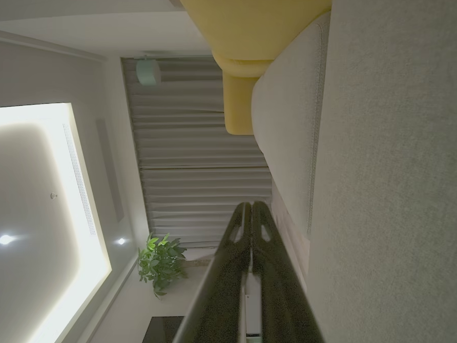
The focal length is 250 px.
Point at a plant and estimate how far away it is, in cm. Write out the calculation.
Location: (161, 259)
Endpoints: (140, 277), (180, 247)
Size in pixels = √((180 - 140)² + (277 - 247)²) = 50 px
True size ≈ 68.0 cm
Depth = focal length · true size / size in pixels = 250 · 68.0 / 50 = 340.0 cm
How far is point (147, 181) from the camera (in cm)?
394.2
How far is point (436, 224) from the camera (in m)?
0.153
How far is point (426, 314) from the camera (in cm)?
16.3
